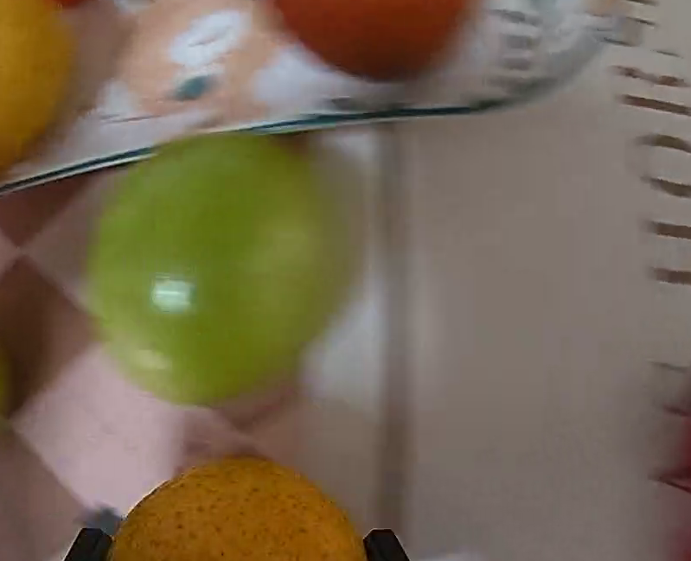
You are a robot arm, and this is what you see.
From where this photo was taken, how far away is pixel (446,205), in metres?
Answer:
0.144 metres
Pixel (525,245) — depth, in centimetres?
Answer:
13.9 centimetres
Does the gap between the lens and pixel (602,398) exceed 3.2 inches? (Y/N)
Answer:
Y
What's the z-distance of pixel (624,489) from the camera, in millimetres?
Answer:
121 millimetres
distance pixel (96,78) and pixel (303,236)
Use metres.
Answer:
0.115 metres
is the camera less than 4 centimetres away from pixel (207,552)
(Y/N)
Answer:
N
